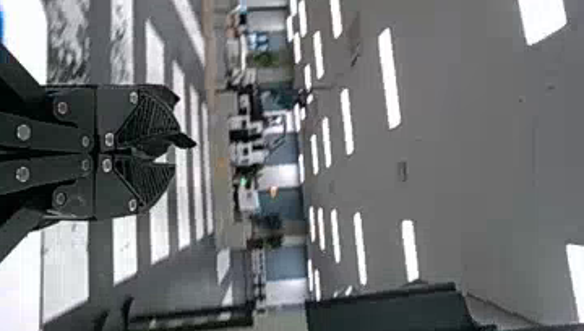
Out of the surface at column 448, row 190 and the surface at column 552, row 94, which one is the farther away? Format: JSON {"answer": "surface at column 448, row 190"}
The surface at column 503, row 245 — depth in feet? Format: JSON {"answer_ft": 8.3}
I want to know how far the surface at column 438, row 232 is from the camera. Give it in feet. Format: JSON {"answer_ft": 11.4}
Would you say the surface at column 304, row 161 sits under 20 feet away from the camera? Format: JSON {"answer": false}
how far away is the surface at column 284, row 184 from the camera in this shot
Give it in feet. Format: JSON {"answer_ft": 37.2}
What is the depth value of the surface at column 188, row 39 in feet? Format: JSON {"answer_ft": 16.7}
